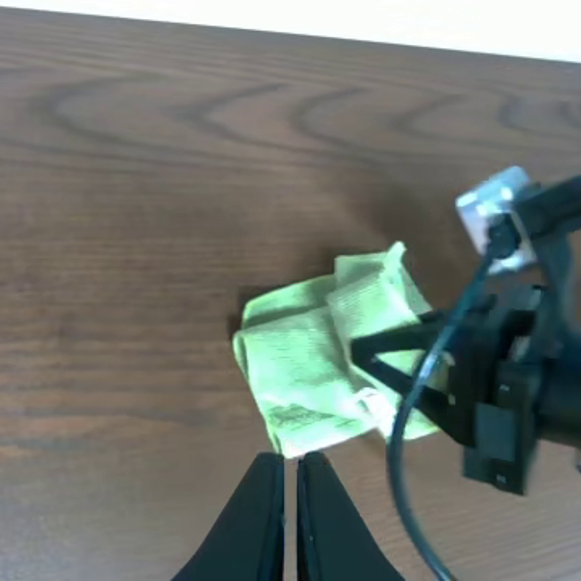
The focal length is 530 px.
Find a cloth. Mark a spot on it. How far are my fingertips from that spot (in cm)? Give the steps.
Where the fingertips would meet: pixel (281, 476), depth ≈ 9.5 cm
Cloth: pixel (321, 363), depth ≈ 32.8 cm
Ahead = object depth − fingertip depth = 32.8 − 9.5 = 23.3 cm
Right of the fingertips ≈ 2.3 cm
Down from the fingertips ≈ 1.2 cm
Distance = √(ahead² + right² + down²) = √(23.3² + 2.3² + 1.2²) = 23.4 cm
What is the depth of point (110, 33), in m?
0.44
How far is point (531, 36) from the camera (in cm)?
60.3
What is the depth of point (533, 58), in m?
0.61
